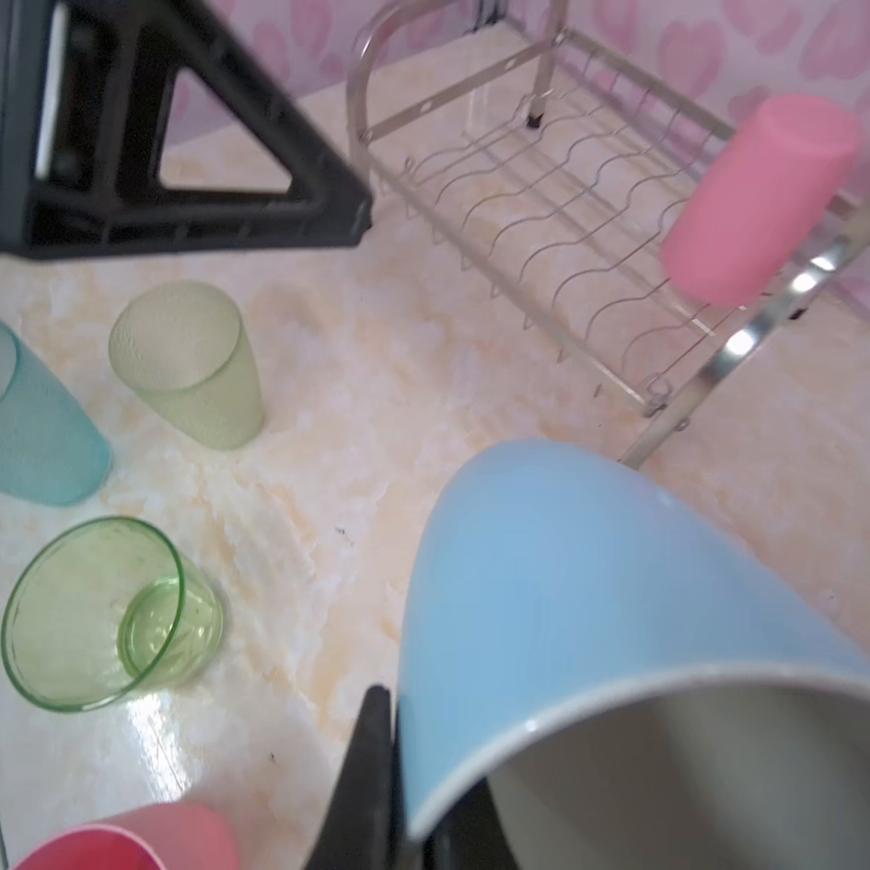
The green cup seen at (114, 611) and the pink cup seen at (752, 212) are 46.7 centimetres apart.
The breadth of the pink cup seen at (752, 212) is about 7.2 centimetres.
